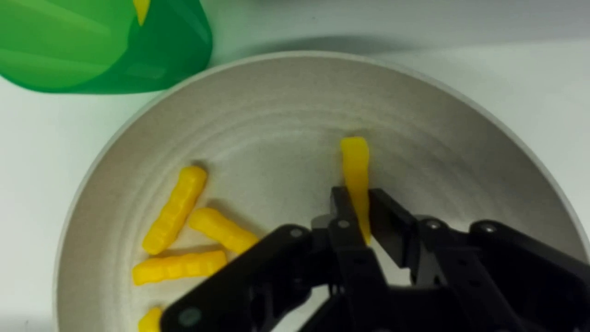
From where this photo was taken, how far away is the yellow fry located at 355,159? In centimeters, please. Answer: 17 cm
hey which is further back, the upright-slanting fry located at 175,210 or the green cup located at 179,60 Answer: The upright-slanting fry
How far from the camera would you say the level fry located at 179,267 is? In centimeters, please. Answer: 18 cm
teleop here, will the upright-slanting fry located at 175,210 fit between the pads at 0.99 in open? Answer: Yes
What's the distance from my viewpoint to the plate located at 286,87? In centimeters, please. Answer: 16 cm
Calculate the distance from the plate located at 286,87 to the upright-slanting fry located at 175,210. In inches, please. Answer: 3 in
